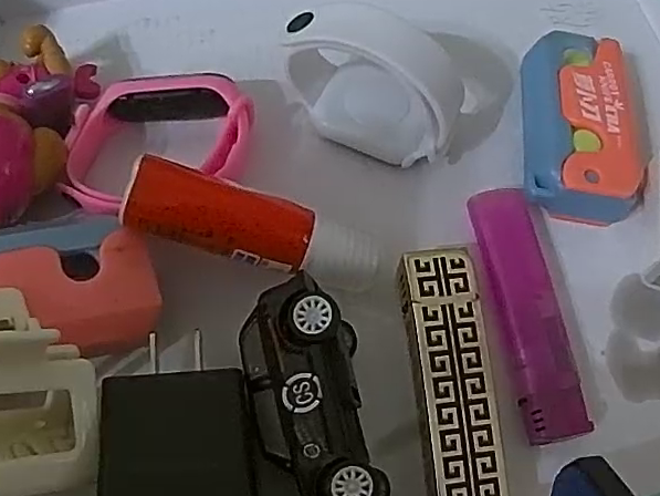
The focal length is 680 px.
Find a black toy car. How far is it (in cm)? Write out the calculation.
Location: (296, 345)
Edge pixels: (259, 429), (358, 407)
Apparent size = sqrt((358 - 259)^2 + (429 - 407)^2) = 101 px
Physical size ≈ 2.6 cm
Depth = focal length * physical size / apparent size = 680 * 2.6 / 101 = 17.5 cm
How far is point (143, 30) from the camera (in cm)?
25.9
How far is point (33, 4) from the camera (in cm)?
26.5
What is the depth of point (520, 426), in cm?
18.7
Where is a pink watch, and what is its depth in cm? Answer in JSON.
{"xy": [186, 95], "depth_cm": 22.1}
